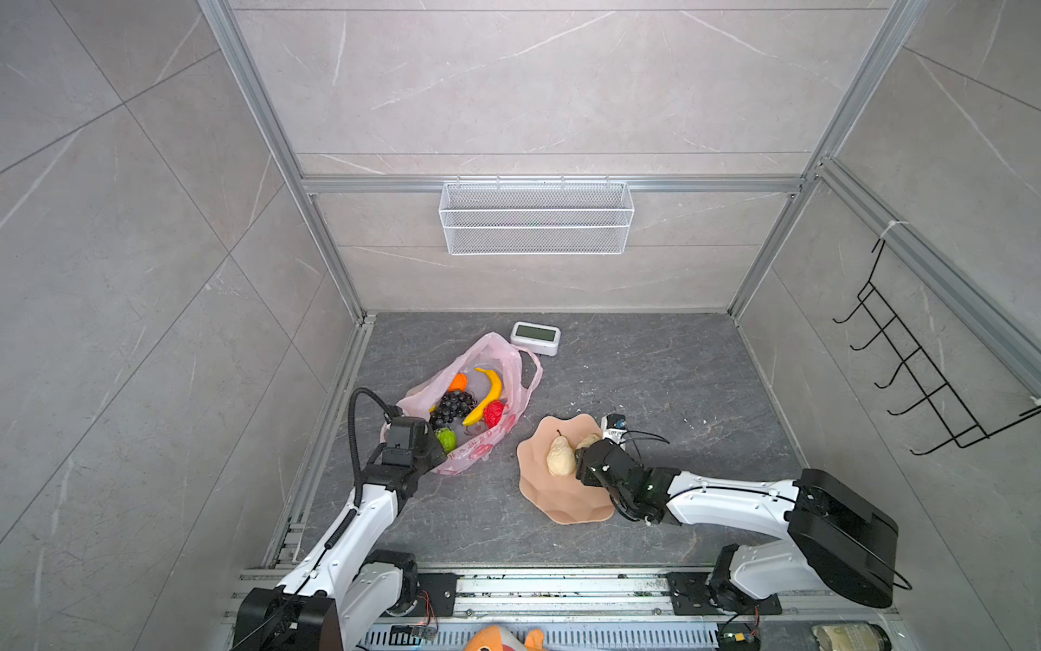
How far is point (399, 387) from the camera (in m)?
1.06
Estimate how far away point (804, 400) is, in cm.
99.0
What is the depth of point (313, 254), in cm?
104.8
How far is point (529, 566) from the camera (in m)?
0.80
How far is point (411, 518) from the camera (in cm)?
84.4
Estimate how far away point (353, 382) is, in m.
1.08
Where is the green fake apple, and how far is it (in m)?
(448, 438), 0.894 m
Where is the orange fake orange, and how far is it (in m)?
(460, 383), 1.006 m
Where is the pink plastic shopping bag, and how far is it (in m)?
(517, 372), 0.948 m
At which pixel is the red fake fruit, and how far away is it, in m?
(492, 411), 0.933 m
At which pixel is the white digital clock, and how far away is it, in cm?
(543, 339), 110.6 cm
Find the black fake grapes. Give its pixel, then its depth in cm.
(452, 406), 96.0 cm
